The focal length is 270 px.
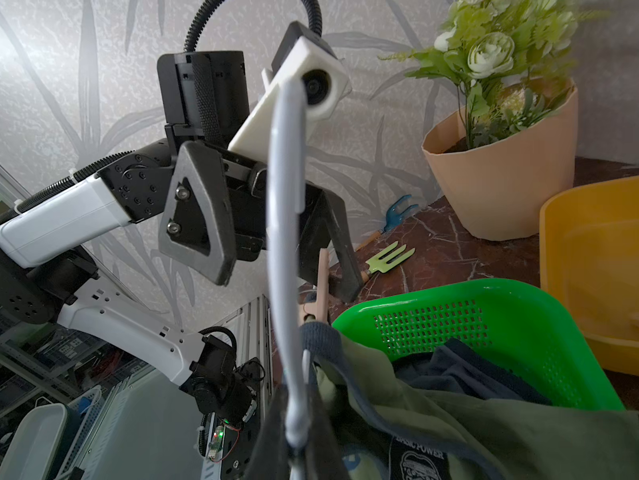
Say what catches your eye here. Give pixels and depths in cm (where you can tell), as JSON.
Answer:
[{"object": "tan wooden clothespin", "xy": [319, 287]}, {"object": "white wire hanger", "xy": [284, 249]}, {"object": "perforated green basket", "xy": [459, 329], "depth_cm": 36.7}]

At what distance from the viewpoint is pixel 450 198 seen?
0.50 meters

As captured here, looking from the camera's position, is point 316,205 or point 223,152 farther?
point 316,205

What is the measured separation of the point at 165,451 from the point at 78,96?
0.69m

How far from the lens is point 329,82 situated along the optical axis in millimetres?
160

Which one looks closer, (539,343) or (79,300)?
(539,343)

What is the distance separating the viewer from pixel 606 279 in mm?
370

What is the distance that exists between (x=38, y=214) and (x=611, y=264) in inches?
26.55

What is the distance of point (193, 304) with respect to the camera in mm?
741

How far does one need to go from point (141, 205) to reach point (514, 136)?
449 mm

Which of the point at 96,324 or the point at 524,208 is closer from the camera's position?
the point at 96,324

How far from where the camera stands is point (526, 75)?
1.353 ft

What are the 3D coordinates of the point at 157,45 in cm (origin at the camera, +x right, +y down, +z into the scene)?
(-32.3, -36.0, 50.8)

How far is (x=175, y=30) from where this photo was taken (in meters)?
0.51

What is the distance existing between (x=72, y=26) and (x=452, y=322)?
80.0 cm

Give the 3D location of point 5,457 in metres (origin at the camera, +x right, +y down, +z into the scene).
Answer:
(-0.938, 0.606, 0.710)

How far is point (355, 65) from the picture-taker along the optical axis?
60.4 cm

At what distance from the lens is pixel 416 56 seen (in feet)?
1.56
